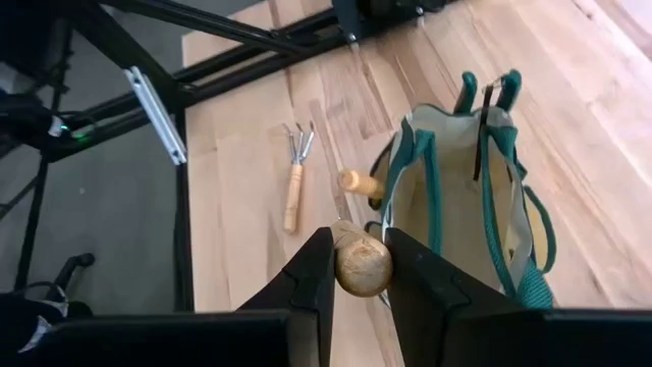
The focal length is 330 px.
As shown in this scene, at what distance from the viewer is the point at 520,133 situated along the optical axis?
401 millimetres

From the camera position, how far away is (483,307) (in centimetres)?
5.8

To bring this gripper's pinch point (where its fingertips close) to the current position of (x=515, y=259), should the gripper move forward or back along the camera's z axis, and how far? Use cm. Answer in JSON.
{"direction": "forward", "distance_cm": 11.4}

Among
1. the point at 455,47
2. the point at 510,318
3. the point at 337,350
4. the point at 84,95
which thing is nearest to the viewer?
the point at 510,318

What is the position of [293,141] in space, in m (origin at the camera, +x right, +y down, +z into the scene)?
(-0.058, -0.063, 0.484)

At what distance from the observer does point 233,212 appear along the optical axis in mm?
464

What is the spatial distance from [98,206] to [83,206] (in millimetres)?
108

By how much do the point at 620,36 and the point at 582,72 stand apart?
7.1 cm

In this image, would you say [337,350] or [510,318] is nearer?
[510,318]

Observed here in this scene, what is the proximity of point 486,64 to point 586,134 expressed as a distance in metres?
0.152

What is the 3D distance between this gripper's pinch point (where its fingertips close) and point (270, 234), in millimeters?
343

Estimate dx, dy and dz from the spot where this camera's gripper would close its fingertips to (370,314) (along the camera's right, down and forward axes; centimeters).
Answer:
(3.1, 12.6, 25.7)

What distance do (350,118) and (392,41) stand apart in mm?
148

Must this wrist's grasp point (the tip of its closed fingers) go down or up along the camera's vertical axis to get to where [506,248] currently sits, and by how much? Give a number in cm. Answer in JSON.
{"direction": "down", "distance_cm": 2.7}

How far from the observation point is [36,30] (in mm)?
2368

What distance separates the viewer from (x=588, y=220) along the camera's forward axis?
1.131ft

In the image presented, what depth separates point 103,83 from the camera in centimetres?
215.6

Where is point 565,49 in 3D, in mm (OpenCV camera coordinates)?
(304, -176, 427)

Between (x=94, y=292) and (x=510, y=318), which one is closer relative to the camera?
(x=510, y=318)

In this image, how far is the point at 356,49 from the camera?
52.0 cm

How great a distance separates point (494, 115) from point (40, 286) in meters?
2.066

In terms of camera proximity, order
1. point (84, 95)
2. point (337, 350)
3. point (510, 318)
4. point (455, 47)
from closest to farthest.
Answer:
point (510, 318)
point (337, 350)
point (455, 47)
point (84, 95)

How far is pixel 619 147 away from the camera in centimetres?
36.4

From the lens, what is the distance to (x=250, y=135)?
511 millimetres

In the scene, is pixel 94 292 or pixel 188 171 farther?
pixel 94 292

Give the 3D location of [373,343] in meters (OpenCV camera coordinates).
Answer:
(0.043, 0.171, 0.354)

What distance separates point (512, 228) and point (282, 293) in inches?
8.83
